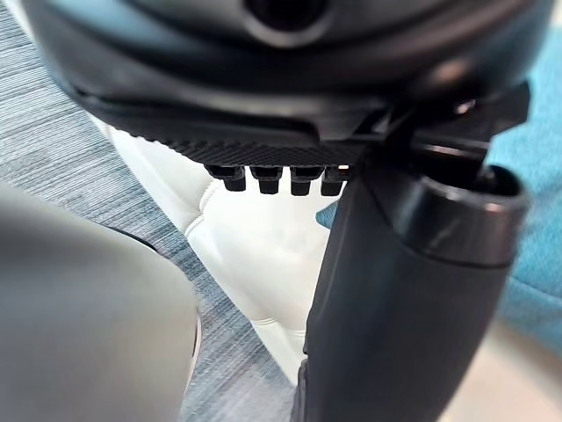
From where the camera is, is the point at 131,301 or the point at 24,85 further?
the point at 24,85

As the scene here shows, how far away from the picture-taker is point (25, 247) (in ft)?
0.390

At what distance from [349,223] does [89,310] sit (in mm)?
146

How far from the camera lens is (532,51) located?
0.140 ft

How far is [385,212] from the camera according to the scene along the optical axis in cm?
5.2

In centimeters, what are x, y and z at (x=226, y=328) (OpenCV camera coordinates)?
(-14.6, 23.0, 58.4)

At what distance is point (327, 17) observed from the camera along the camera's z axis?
0.037 m

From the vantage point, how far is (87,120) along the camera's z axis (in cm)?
54.9

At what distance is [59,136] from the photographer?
0.526m

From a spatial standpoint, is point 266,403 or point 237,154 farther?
point 266,403

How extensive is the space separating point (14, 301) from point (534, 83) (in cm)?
32.5

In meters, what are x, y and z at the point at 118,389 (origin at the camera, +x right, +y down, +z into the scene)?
(-0.094, 0.089, 0.142)

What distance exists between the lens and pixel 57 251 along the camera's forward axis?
13.2 cm

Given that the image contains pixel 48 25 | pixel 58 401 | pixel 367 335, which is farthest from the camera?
pixel 58 401

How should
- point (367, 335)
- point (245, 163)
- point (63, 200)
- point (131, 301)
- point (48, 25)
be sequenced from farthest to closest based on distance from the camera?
point (63, 200) → point (131, 301) → point (245, 163) → point (367, 335) → point (48, 25)

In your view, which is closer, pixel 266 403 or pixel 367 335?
pixel 367 335

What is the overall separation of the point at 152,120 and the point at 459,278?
6.8cm

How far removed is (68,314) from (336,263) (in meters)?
0.136

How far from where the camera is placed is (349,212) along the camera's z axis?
61 millimetres

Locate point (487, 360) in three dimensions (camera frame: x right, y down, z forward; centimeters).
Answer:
(14.8, 10.2, 19.7)

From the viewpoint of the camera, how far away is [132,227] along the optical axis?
1.805 feet

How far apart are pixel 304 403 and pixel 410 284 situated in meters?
0.060

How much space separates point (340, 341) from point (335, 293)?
0.040ft
